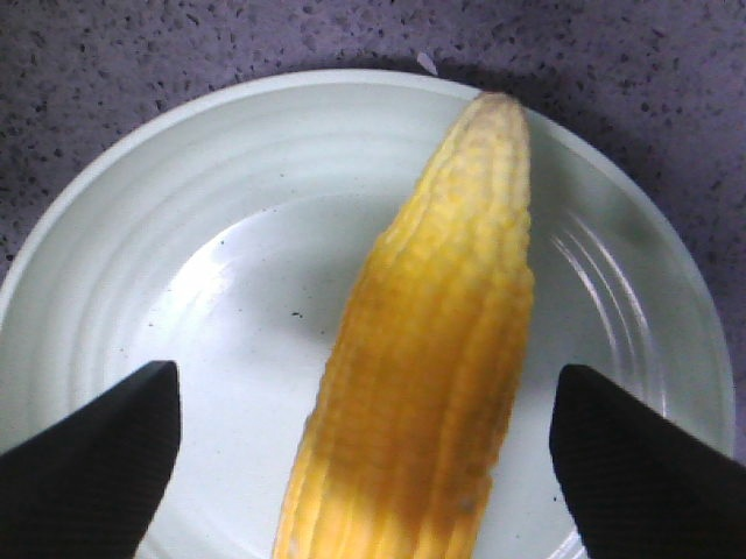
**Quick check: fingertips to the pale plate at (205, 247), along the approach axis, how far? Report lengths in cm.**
~5.8 cm.

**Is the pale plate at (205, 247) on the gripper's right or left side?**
Left.

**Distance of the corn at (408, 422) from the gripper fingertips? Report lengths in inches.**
~0.4 in.

